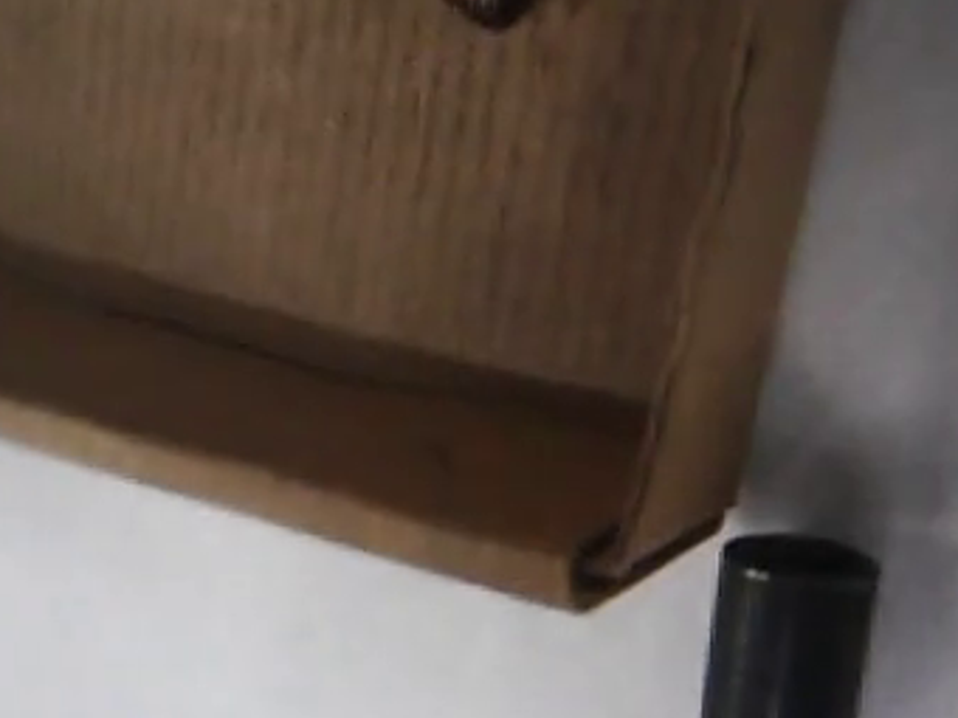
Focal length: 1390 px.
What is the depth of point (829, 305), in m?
0.161
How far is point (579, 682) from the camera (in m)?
0.187
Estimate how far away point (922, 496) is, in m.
0.161
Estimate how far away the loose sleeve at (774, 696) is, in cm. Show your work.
True size ≈ 1.8 cm
Opposite edges: (702, 687), (858, 708)
Size in pixels = √((858 - 702)² + (708 - 687)²) = 157 px
Depth = focal length × true size / size in pixels = 1390 × 1.8 / 157 = 15.9 cm
